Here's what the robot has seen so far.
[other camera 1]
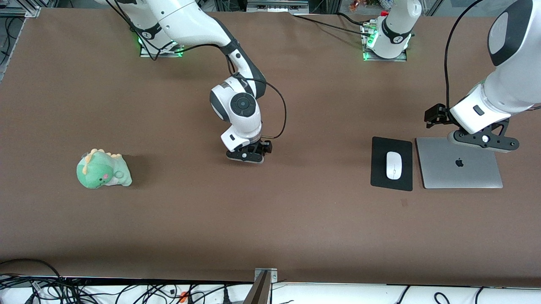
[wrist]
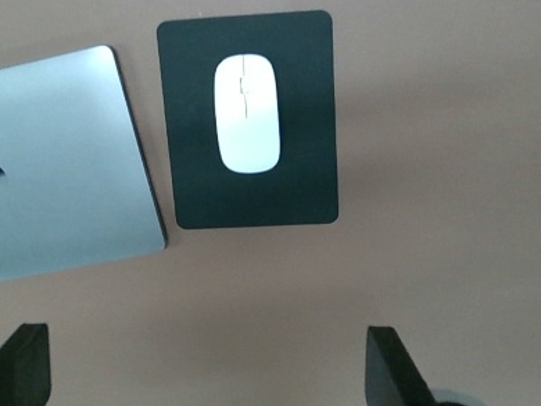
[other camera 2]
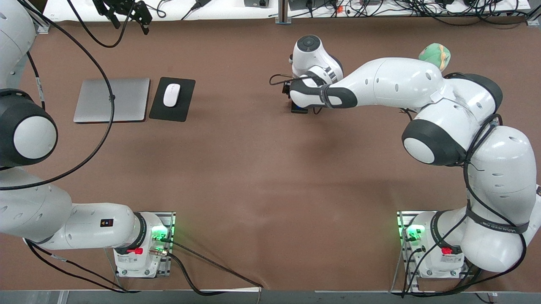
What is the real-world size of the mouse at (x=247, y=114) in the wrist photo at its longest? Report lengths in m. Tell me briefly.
close to 0.115 m
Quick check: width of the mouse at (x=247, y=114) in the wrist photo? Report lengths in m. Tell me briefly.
Looks like 0.061 m.
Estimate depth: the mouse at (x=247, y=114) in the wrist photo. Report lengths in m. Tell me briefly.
About 0.517 m.
